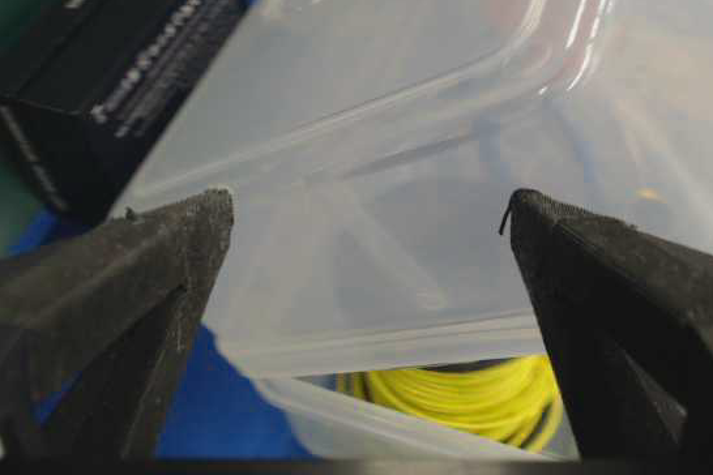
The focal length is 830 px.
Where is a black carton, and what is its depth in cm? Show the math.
Position in the image: (115, 65)
Edge pixels: (51, 10), (183, 101)
Span in the image = sqrt((183 - 51)**2 + (101 - 10)**2) = 160 px
Physical span ~ 7.0 cm
Depth = focal length * physical span / span in the image = 830 * 7.0 / 160 = 36.3 cm
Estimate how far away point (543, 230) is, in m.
0.142
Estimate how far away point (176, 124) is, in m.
0.379
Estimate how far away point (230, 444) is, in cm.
33.7
